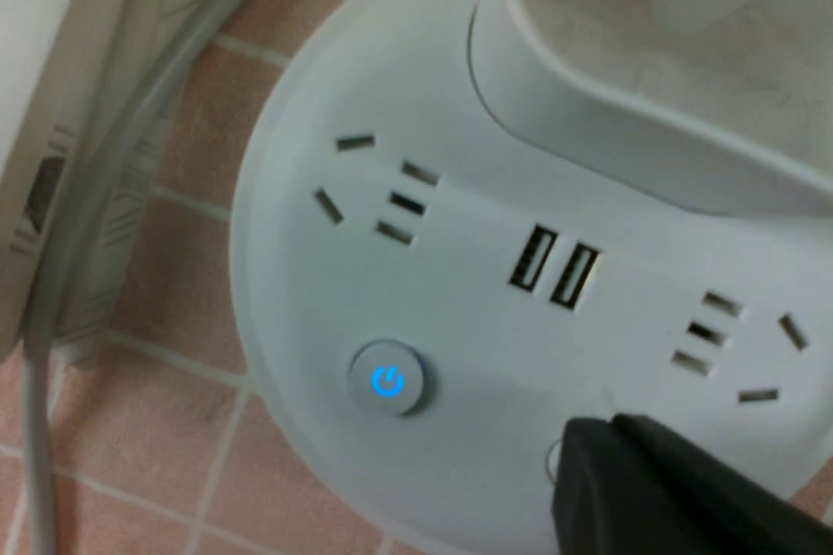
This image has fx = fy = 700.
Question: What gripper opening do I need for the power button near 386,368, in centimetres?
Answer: 1.5 centimetres

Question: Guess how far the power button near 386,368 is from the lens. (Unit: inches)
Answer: 5.6 inches

